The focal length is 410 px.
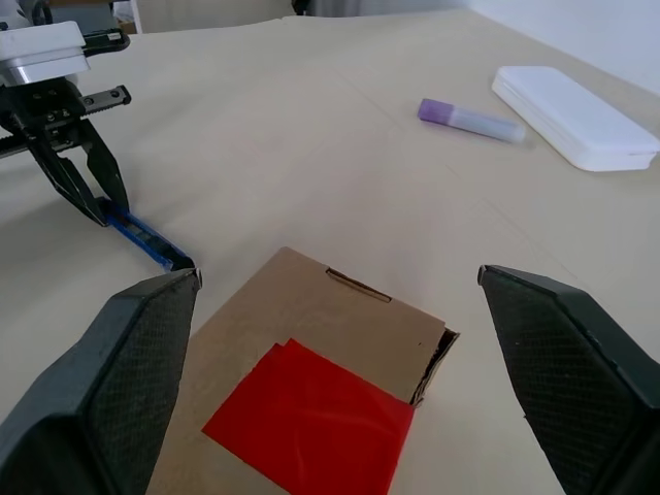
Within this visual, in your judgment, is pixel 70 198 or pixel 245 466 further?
pixel 70 198

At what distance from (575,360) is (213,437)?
113mm

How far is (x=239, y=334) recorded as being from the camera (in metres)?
0.169

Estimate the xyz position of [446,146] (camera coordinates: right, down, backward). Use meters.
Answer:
(0.120, -0.098, -0.399)

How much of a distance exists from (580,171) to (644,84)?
307mm

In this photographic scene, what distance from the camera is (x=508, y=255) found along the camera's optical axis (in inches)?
11.62

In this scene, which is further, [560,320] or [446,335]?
[446,335]

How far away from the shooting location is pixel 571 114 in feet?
1.376

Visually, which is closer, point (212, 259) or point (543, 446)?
point (543, 446)

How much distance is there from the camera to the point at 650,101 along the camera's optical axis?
51.9 centimetres

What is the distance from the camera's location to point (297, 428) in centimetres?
13.8

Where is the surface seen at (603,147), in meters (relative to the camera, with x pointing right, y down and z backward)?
(0.264, -0.093, -0.380)

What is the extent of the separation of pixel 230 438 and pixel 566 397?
105 mm

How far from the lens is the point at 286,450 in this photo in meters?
0.133

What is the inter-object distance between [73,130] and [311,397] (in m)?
0.250

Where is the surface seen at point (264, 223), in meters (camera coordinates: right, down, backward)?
(-0.043, -0.017, -0.300)

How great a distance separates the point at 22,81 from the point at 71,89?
0.045m

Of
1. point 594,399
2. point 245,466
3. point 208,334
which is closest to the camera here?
point 594,399

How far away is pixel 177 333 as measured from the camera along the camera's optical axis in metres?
0.087

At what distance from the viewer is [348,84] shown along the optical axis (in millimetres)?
492

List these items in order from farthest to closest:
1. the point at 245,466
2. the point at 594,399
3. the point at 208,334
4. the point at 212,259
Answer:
1. the point at 212,259
2. the point at 208,334
3. the point at 245,466
4. the point at 594,399

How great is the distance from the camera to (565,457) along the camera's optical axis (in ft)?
0.226

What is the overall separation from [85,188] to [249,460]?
0.226 metres
